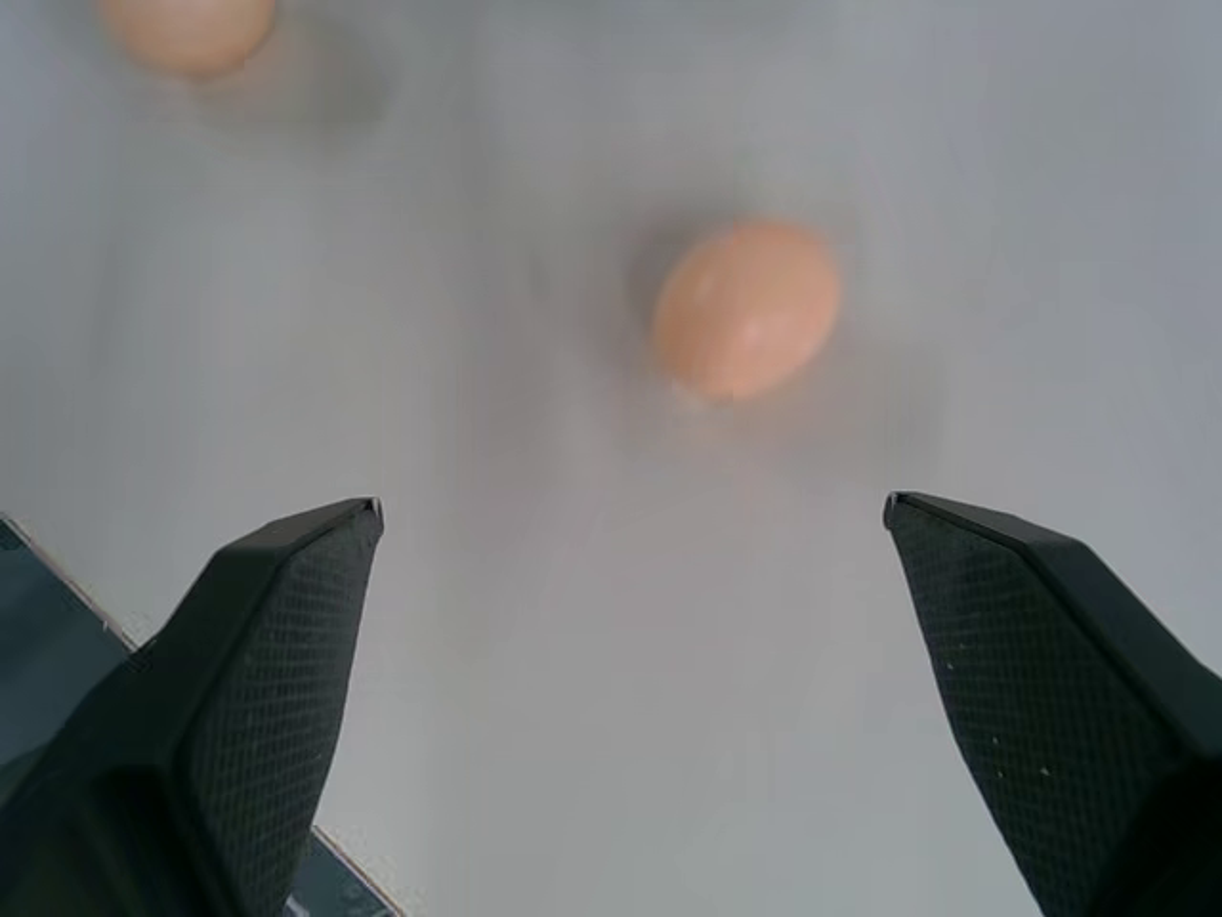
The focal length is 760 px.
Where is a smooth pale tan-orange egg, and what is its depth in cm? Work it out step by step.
Position in the image: (749, 306)
Edge pixels: (677, 378), (819, 236)
Span in the image = sqrt((819 - 677)^2 + (378 - 236)^2) = 201 px
Actual span: about 4.6 cm
Depth = focal length * actual span / span in the image = 760 * 4.6 / 201 = 17.4 cm
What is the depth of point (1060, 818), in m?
0.067
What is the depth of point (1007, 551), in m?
0.076
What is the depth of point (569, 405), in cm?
19.0
